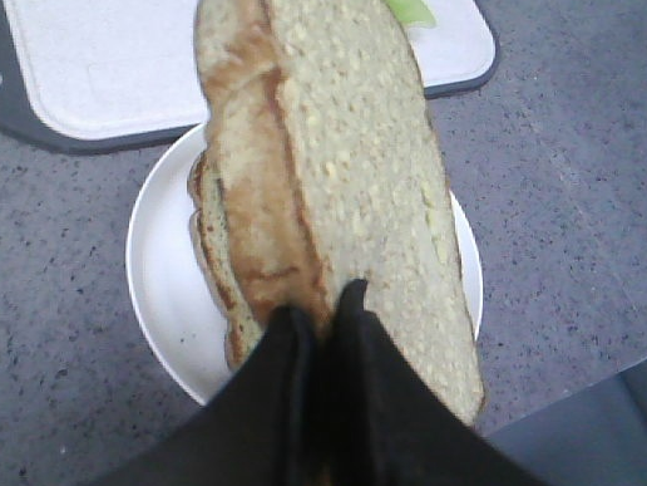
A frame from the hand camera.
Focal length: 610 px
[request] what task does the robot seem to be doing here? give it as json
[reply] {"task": "making a sandwich"}
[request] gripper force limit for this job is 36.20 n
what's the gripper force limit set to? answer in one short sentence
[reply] the gripper force limit is 36.20 n.
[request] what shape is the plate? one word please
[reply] round
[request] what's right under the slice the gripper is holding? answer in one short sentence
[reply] there's another slice of bread on a white plate under it.
[request] Looking at this photo, what's the depth of the bread located at (342, 166)?
[reply] 5 inches
